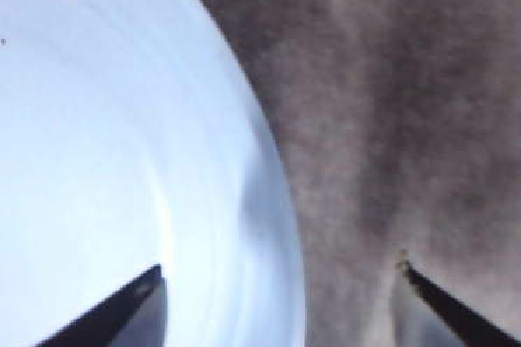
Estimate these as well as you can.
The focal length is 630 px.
the blue plate located at (2, 105) offset from fingertips along pointing direction = 5.1 centimeters
the blue plate located at (2, 105) vert. offset from the gripper's centerline, wrist cam = 2.7 centimeters up
TCP lateral offset to the blue plate located at (2, 105) = 7.2 centimeters to the left
